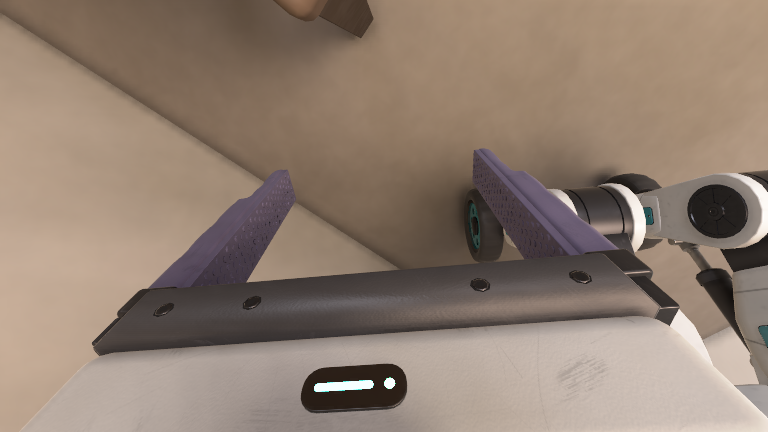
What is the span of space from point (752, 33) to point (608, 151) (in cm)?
36.1

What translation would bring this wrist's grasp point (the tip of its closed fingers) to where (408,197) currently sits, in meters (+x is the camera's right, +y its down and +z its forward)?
(0.077, -0.028, 0.681)

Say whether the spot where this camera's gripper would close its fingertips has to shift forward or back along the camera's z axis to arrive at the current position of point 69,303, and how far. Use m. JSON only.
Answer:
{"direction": "forward", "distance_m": 0.180}

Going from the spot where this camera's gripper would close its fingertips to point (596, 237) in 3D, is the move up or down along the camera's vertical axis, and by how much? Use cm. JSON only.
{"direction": "down", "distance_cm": 3.6}

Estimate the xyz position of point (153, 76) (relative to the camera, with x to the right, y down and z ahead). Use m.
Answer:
(-0.578, -0.350, 0.725)

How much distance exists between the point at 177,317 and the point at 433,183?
825mm

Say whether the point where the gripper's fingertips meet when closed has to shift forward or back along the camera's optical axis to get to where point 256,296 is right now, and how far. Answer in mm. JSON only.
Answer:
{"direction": "back", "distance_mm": 129}

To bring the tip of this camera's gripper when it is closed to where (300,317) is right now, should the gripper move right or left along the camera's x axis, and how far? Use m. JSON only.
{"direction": "left", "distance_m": 0.018}

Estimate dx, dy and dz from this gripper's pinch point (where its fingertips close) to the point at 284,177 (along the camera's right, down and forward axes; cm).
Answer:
(-6.5, 0.3, -1.0)

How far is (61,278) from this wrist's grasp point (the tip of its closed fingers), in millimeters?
496

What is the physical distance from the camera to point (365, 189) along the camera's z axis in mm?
875

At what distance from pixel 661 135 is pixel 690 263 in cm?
53.9

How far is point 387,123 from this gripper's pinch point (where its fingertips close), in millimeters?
613

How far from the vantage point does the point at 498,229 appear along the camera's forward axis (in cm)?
71.0

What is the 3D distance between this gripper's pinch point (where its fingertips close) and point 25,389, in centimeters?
45.5

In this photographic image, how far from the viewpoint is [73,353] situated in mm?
356

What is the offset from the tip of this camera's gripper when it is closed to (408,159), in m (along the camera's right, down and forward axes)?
(0.072, -0.133, 0.622)

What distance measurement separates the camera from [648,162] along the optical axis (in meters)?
0.828

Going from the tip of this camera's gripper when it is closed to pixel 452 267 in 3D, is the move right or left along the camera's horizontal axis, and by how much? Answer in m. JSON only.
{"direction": "right", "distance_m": 0.021}

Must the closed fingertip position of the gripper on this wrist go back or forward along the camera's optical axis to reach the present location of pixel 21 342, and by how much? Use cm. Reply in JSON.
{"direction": "forward", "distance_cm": 12.8}
